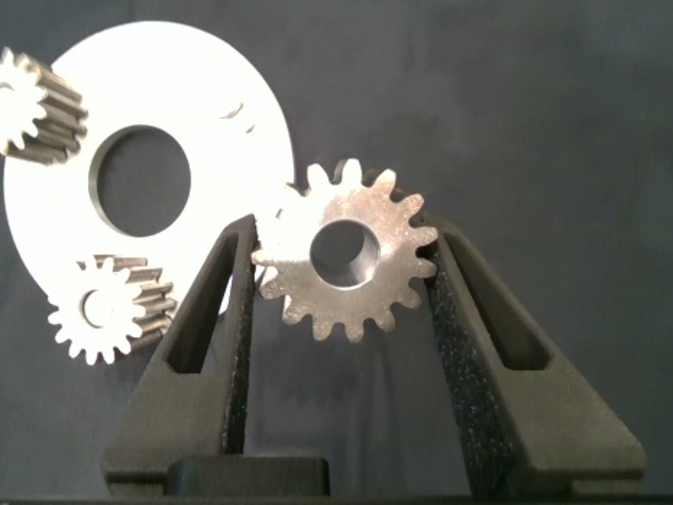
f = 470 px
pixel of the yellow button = Can't see any yellow button
point-to-point distance the spot at (362, 303)–the disc at pixel (214, 135) = 12.1 cm
